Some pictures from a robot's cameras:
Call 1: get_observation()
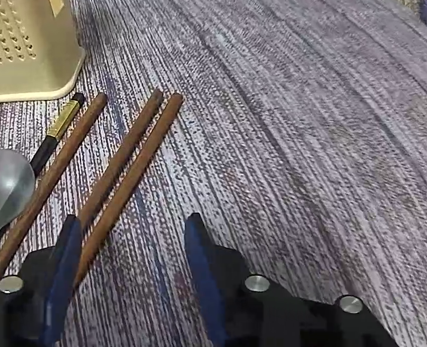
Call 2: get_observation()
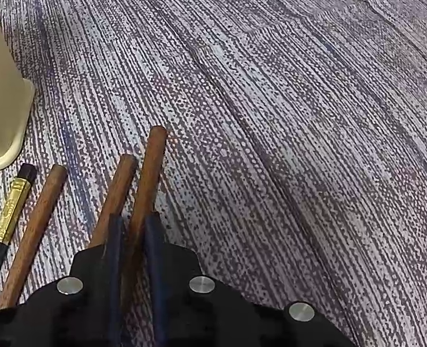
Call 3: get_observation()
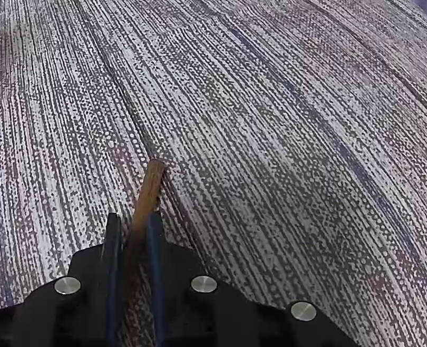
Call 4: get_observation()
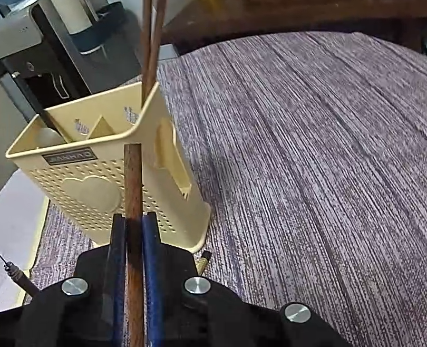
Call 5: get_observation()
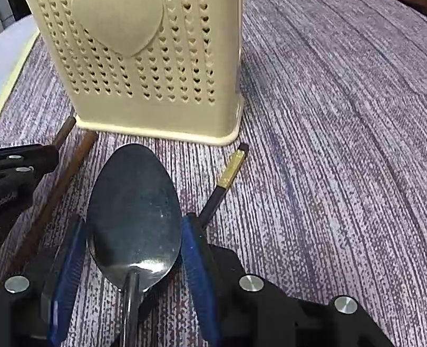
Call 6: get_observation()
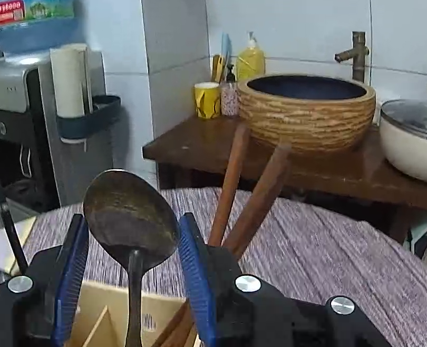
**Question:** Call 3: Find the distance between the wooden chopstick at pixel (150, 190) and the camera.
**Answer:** roughly 13.5 cm

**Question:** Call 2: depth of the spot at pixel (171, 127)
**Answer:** roughly 15.2 cm

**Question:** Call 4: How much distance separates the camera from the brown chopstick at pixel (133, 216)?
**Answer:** roughly 11.8 cm

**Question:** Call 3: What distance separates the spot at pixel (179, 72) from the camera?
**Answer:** roughly 17.5 cm

